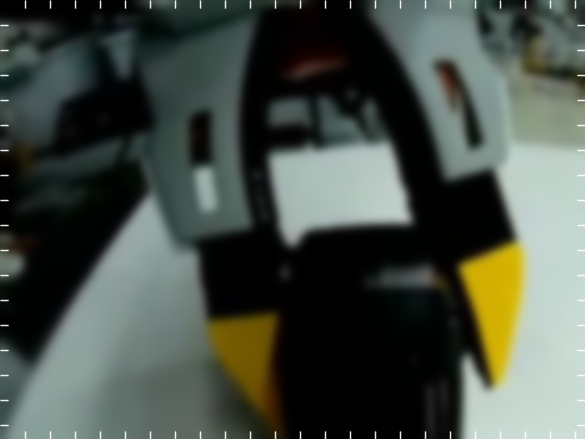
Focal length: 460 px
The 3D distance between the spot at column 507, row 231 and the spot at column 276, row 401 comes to 84 mm.
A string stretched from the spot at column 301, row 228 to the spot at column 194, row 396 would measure 184 mm.
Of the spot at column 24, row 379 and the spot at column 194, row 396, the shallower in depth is the spot at column 194, row 396.
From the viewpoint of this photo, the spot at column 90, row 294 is 301 mm away.
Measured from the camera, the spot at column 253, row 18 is 120 mm away.
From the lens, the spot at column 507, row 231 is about 121 mm away.
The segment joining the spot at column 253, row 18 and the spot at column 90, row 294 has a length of 244 mm.
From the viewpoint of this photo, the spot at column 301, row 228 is 357 mm away.
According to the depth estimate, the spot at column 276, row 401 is 130 mm from the camera.
